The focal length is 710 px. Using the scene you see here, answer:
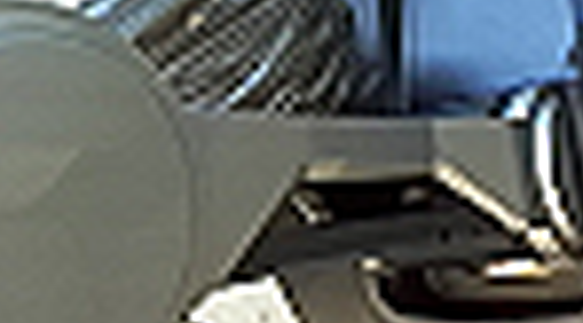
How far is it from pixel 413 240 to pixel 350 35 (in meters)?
0.222

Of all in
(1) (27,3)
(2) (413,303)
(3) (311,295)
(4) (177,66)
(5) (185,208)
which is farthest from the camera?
(3) (311,295)

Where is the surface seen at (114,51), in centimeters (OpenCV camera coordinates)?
(-5.8, -3.7, 23.8)

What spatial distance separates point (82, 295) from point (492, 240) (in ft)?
0.954

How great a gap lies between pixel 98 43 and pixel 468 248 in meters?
0.291

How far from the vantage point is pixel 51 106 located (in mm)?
223

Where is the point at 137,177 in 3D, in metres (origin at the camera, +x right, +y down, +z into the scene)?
(-0.051, 0.005, 0.247)

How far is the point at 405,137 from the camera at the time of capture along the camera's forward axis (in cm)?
40.4

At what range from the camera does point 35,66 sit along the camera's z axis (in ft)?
0.718

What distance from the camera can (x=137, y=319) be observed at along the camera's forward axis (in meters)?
0.251

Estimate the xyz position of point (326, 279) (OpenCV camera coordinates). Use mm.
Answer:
(35, 113, 703)

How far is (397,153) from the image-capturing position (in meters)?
0.399

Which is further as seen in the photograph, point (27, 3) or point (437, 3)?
point (437, 3)

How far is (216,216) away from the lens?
0.294 metres

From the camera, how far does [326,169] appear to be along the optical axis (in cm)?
35.8

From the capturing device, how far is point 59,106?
0.739ft

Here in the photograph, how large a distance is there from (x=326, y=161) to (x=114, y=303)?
14.2 centimetres

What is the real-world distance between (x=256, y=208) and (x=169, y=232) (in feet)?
0.205

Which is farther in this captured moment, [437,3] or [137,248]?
[437,3]

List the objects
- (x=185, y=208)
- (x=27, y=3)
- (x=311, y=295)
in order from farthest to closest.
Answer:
(x=311, y=295) → (x=185, y=208) → (x=27, y=3)

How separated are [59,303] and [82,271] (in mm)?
11

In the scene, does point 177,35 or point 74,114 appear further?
point 177,35

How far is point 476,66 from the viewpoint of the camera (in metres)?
0.646
